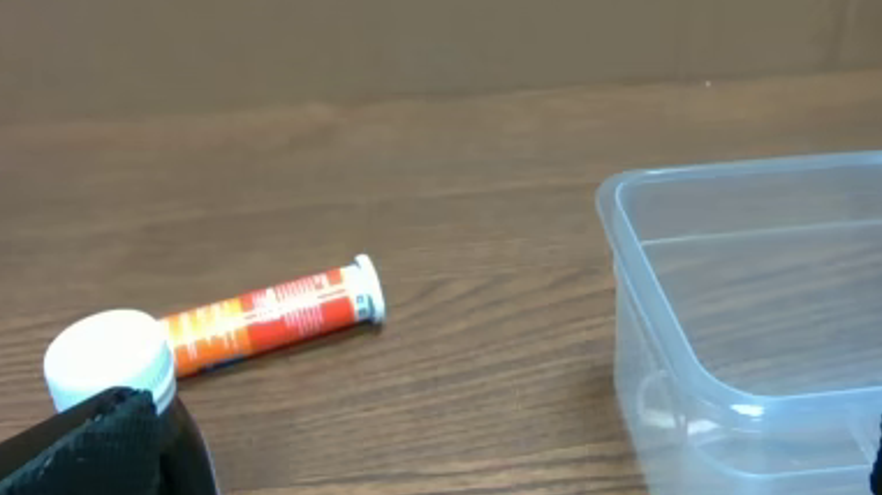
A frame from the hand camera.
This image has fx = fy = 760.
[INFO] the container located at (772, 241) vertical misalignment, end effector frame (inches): down 4.0
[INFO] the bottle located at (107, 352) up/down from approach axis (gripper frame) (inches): down 2.3
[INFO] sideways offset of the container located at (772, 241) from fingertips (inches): right 4.4
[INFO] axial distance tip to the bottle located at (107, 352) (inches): 3.3
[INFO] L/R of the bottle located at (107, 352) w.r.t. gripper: left
